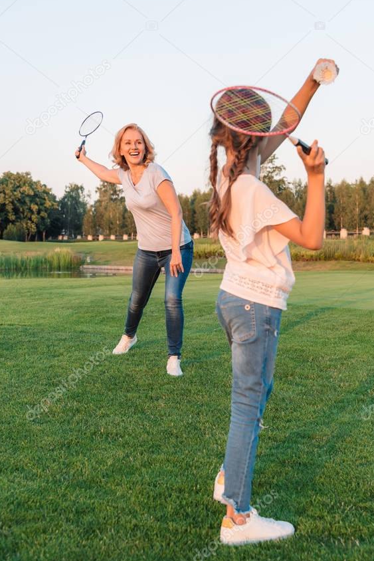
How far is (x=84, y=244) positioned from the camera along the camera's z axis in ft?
209

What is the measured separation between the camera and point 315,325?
917cm

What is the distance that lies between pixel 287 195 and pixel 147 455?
149 ft

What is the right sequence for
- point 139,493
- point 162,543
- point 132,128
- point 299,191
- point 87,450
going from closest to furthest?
point 162,543
point 139,493
point 87,450
point 132,128
point 299,191

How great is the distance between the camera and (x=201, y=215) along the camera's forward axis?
79053 millimetres

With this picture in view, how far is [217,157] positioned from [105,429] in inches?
95.1

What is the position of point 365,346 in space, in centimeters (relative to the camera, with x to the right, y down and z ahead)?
(225, 84, 769)

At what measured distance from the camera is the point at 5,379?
6.02 meters

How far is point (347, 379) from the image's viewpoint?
6062 millimetres

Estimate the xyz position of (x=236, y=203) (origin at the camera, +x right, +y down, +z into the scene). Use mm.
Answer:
(230, -362, 2847)

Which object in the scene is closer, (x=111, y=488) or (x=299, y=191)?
(x=111, y=488)

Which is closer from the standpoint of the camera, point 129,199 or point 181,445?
point 181,445

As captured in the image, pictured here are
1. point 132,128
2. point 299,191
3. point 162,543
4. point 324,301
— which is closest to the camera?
point 162,543

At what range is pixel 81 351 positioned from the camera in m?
7.28

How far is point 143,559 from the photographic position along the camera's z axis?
2664 millimetres

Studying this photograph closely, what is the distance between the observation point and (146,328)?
9082 millimetres

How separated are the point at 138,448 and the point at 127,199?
3221 mm

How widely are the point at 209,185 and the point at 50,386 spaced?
3.44m

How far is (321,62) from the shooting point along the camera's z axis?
10.1 feet

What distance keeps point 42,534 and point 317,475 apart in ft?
5.37

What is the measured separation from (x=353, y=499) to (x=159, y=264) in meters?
3.90

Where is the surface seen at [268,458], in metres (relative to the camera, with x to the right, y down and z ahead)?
(0.53, 1.15, 3.96)

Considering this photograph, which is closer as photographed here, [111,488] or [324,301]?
[111,488]
